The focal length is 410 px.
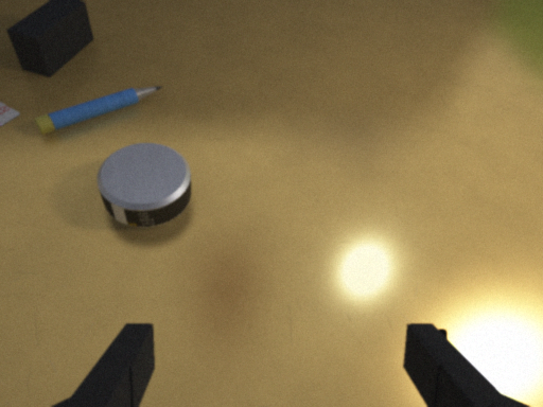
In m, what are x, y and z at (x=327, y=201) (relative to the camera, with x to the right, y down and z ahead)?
(0.059, -0.002, 0.433)

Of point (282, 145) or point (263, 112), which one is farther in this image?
point (263, 112)

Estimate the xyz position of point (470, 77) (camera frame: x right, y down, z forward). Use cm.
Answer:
(30.4, -19.2, 62.1)

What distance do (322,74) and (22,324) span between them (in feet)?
1.526

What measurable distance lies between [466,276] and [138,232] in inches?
12.50

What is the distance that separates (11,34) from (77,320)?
35.1cm

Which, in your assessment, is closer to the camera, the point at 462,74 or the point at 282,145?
the point at 282,145

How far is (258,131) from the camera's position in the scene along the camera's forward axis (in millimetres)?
487

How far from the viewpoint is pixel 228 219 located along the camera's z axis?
40.2cm

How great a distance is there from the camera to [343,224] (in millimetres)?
417

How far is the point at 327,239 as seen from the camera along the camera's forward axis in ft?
1.322

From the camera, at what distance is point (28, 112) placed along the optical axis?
45.9 centimetres

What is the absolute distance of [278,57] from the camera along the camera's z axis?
590mm

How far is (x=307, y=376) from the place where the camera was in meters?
0.319

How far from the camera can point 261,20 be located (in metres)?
0.649

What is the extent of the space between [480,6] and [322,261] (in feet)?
2.261

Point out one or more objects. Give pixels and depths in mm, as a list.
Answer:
- block (51, 36): 481 mm
- marker (91, 108): 454 mm
- can (144, 184): 372 mm

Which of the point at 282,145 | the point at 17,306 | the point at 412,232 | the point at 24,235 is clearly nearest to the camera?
the point at 17,306
